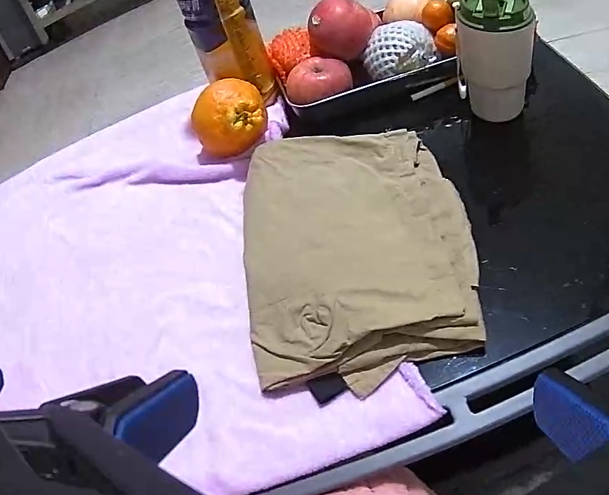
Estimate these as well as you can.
Prompt: The spot at (190, 15) and the cup at (497, 54): which of them is farther from the lens? Use a full sentence.
Response: Comparing the spot at (190, 15) with the cup at (497, 54), the object at greater depth is the spot at (190, 15).

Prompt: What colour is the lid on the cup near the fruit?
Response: Green

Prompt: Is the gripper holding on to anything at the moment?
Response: No, its blue-padded jaws are apart with nothing held between them.

Prompt: ok so the spot at (208, 338) and the fruit tray at (359, 96), which one is further away from the camera in this shot
Use a full sentence.
Response: In this photo, of the spot at (208, 338) and the fruit tray at (359, 96), the more distant one is the fruit tray at (359, 96).

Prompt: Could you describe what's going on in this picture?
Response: A folded piece of clothing lies on a dark, shiny tabletop, partly over a soft cloth spread across one side. Behind it are a tray of fruit, a loose orange, a bottle and a lidded cup. The jaws of a gripper reach in at the bottom corners.

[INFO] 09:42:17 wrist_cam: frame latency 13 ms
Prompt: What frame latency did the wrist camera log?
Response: 13 ms

